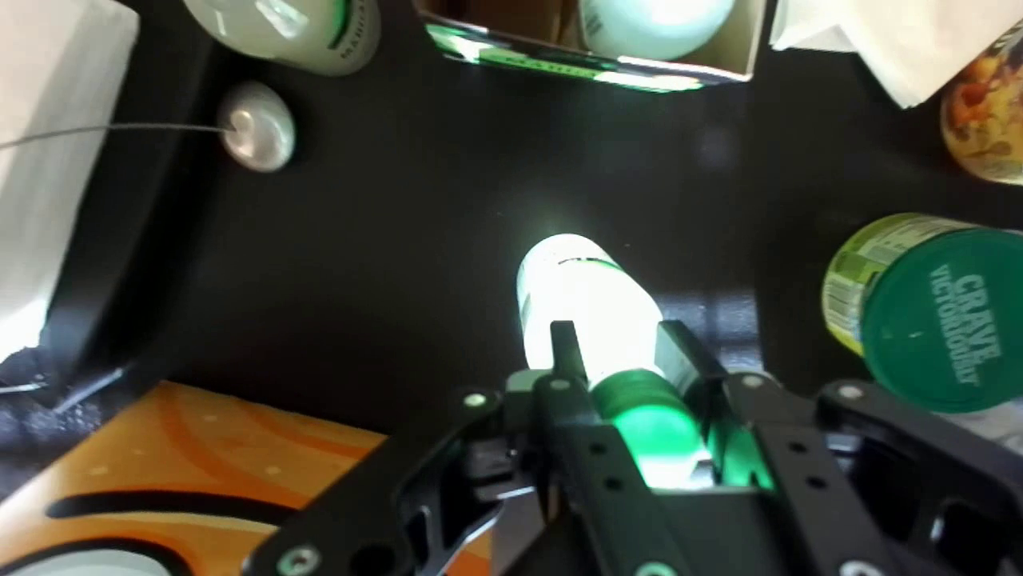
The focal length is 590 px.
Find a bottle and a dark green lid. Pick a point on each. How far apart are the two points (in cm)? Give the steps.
Bottle: pixel (314, 34), depth ~ 20.6 cm
Dark green lid: pixel (637, 401), depth ~ 12.7 cm
Difference across the image ~ 15.0 cm
Depth difference = 20.6 - 12.7 = 7.9 cm
Total distance = sqrt(difference across the image**2 + depth difference**2) = sqrt(15.0**2 + 7.9**2) = 17.0 cm
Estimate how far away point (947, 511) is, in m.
0.100
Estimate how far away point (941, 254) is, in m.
0.255
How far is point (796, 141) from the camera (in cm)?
30.3
